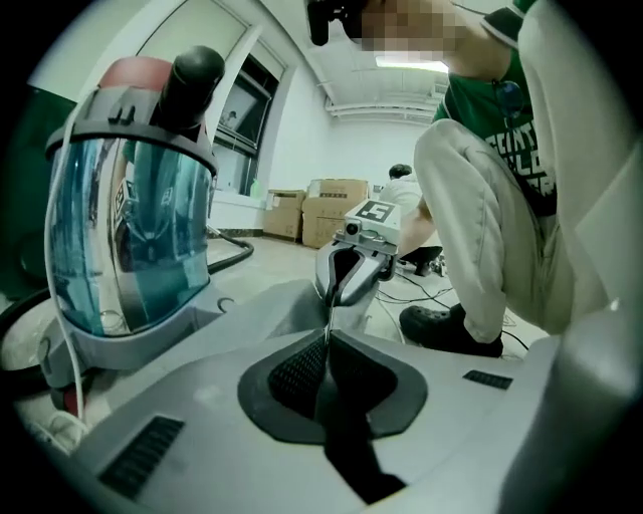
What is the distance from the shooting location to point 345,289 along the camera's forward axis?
0.512 ft

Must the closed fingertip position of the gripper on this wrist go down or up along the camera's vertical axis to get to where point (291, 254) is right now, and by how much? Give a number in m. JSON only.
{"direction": "up", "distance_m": 0.070}

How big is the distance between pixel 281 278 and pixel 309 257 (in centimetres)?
43.2

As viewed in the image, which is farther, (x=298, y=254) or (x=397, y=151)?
(x=397, y=151)

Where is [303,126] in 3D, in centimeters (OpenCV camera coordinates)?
(-29.6, -188.7, 179.6)

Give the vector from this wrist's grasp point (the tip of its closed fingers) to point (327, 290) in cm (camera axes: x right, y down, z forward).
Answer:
(-0.5, -1.8, 4.7)

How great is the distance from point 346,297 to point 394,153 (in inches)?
120.38

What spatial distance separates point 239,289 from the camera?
1.471ft

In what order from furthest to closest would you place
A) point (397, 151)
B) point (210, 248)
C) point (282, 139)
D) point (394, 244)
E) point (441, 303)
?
point (397, 151), point (282, 139), point (210, 248), point (441, 303), point (394, 244)

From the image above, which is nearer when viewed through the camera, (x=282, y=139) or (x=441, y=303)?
(x=441, y=303)

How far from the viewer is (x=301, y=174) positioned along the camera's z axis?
205.8 cm

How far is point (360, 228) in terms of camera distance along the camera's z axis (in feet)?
0.743

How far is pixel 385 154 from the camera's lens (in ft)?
7.532

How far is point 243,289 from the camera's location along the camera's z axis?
1.497ft

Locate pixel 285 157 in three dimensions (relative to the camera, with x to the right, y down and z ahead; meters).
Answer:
(-0.481, -1.252, 1.671)

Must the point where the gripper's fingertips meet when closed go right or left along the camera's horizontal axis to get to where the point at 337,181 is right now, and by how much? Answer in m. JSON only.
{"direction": "right", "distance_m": 0.101}

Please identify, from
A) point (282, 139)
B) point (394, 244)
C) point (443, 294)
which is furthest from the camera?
point (282, 139)

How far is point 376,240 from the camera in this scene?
215mm

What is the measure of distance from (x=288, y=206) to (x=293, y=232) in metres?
0.260

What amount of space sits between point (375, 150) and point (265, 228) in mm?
2371

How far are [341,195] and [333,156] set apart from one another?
1996 mm

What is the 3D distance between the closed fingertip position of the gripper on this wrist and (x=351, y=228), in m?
0.160

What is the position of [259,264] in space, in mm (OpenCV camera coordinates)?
(-320, 37, 718)

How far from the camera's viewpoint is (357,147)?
7.997 ft

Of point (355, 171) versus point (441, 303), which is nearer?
point (441, 303)

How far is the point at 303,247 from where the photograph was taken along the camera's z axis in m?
1.325

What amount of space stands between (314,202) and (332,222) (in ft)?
0.794
